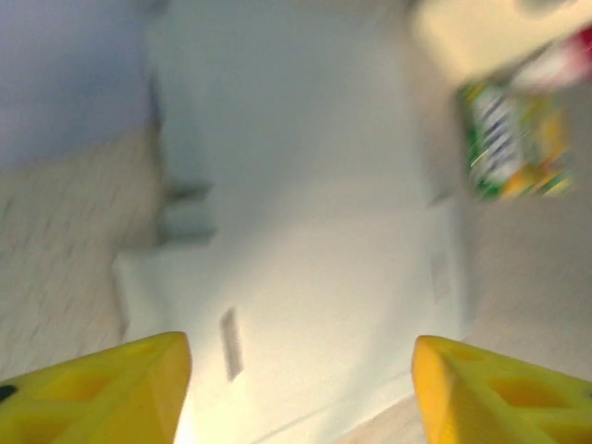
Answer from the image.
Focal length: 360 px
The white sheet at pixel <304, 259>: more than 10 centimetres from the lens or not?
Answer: Yes
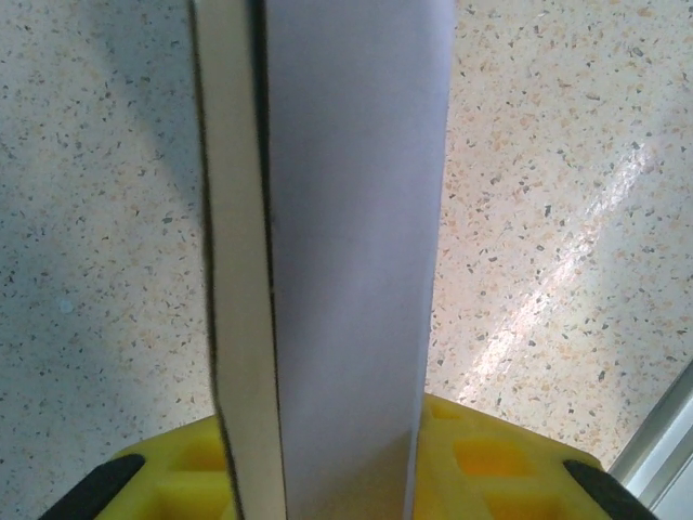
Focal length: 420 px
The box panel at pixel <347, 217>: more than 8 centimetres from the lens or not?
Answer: No
